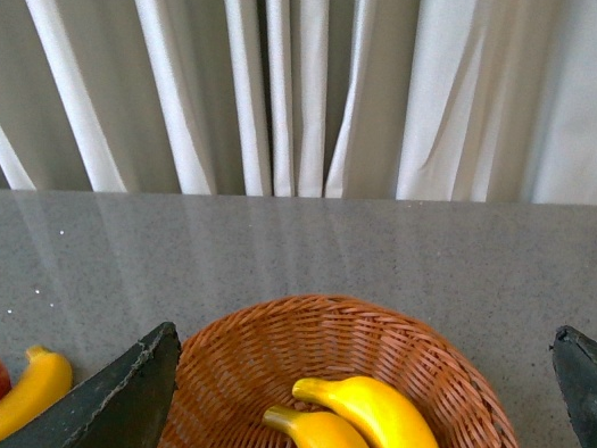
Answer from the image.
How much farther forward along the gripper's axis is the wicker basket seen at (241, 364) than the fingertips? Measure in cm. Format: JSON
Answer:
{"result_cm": 17.0}
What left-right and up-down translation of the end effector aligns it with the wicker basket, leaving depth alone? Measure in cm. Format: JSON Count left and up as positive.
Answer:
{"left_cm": 7.4, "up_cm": -18.4}
